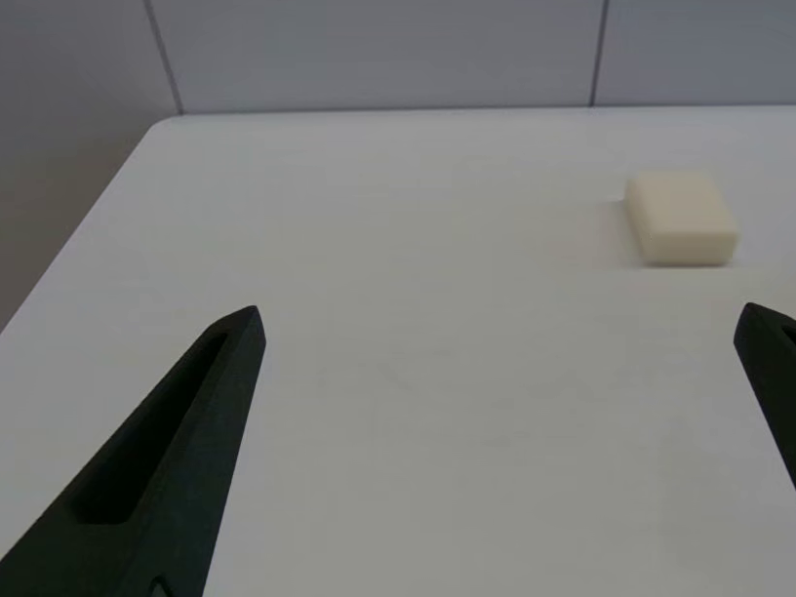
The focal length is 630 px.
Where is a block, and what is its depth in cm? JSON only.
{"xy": [683, 223], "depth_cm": 41.7}
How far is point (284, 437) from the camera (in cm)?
32.8
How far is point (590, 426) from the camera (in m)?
0.331
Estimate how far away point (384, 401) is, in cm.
34.5
